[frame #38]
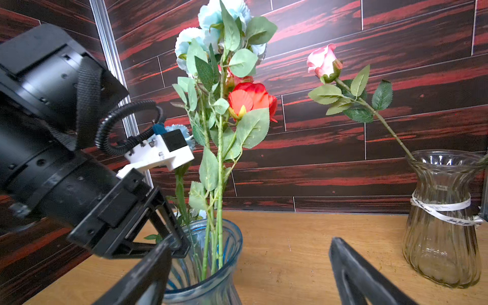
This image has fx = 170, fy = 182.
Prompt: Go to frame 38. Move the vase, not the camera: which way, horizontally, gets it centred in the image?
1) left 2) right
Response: 1

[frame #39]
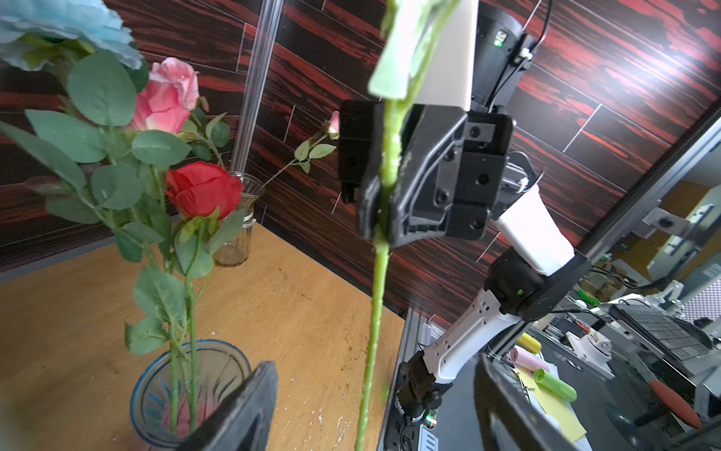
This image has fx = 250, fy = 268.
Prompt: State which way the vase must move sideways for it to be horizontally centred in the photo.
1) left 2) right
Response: 2

